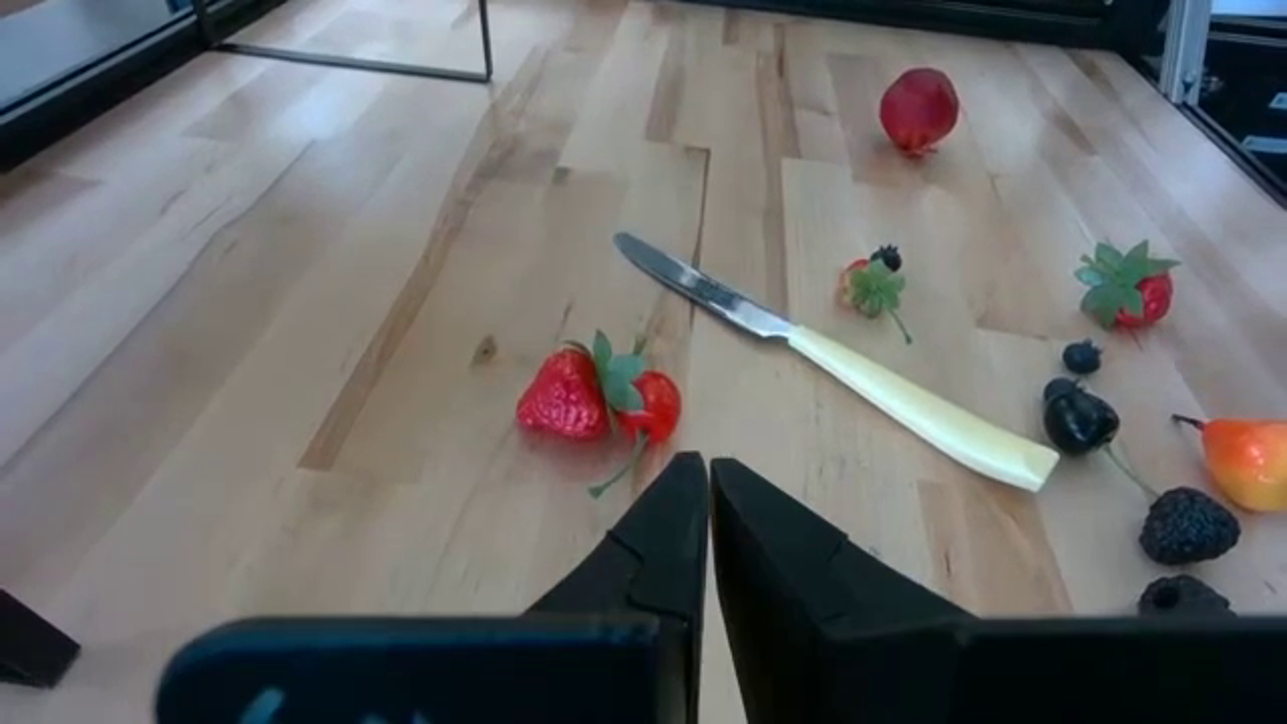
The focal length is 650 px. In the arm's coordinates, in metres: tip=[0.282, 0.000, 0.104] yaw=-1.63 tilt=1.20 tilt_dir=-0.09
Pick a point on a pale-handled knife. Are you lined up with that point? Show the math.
Pale-handled knife: at (1002, 455)
Spot straight below the gripper: (655, 719)
Gap right in the image ≈ 0.124 m
Gap up in the image ≈ 0.086 m
Image right, in the arm's axes = (cos(yaw), sin(yaw)) = (cos(-1.63), sin(-1.63)) = (-0.059, -0.998)
Image up, in the arm's axes = (-sin(yaw), cos(yaw)) = (0.998, -0.059)
Move = gap right × image right + gap up × image up = 0.124 × (-0.059, -0.998) + 0.086 × (0.998, -0.059) = (0.079, -0.129) m
Goal = tip + move = (0.282, 0.000) + (0.079, -0.129) = (0.361, -0.129) m
Length of the move = √(0.079² + (-0.129)²) = 0.151 m
Lined up (within 0.02 m)? 0.151 ≥ 0.02, so no
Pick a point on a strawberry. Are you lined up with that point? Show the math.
Strawberry: at (1129, 278)
Spot straight below the gripper: (655, 719)
Gap right in the image ≈ 0.216 m
Gap up in the image ≈ 0.183 m
Image right, in the arm's axes = (cos(yaw), sin(yaw)) = (cos(-1.63), sin(-1.63)) = (-0.059, -0.998)
Image up, in the arm's axes = (-sin(yaw), cos(yaw)) = (0.998, -0.059)
Move = gap right × image right + gap up × image up = 0.216 × (-0.059, -0.998) + 0.183 × (0.998, -0.059) = (0.170, -0.226) m
Goal = tip + move = (0.282, 0.000) + (0.170, -0.226) = (0.452, -0.226) m
Length of the move = √(0.170² + (-0.226)²) = 0.283 m
Lined up (within 0.02 m)? 0.283 ≥ 0.02, so no
